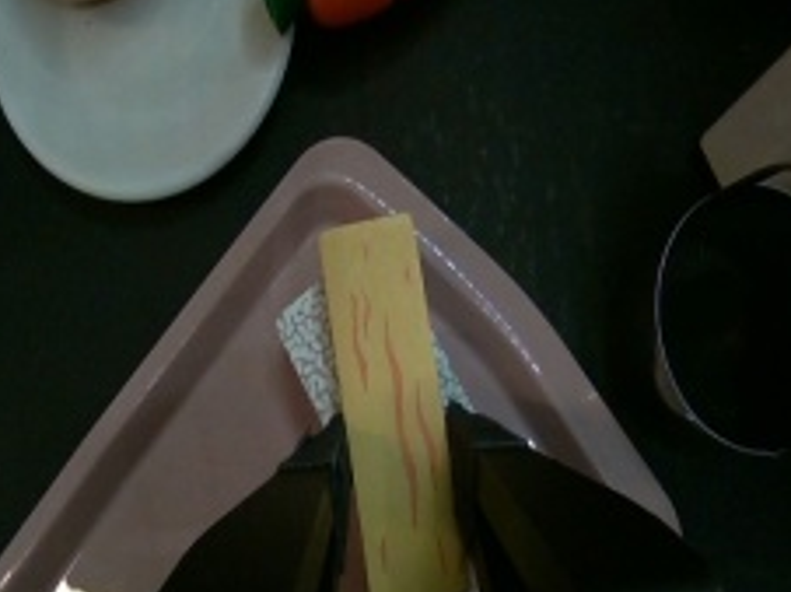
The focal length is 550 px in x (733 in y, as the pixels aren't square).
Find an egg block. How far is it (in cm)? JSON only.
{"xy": [386, 387], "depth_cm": 13.8}
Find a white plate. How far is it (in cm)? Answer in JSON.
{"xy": [124, 89], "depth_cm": 18.0}
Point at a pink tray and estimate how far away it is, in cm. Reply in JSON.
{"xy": [138, 457], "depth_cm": 16.9}
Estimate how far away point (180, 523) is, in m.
0.169
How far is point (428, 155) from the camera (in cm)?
18.2
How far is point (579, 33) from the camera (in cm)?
18.7
